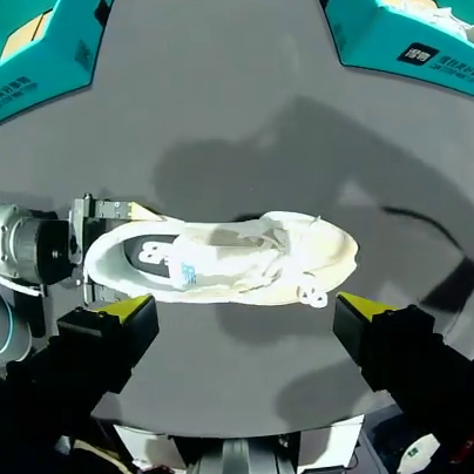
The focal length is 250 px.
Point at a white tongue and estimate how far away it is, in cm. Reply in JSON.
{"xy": [197, 264], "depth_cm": 22.0}
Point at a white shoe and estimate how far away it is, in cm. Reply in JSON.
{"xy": [280, 258], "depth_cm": 22.5}
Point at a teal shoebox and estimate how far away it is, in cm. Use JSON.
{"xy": [377, 38], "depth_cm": 23.1}
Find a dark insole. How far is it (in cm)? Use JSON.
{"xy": [144, 250], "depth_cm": 26.3}
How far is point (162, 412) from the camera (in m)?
0.30
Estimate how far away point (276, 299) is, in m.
0.24
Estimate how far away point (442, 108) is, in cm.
31.5
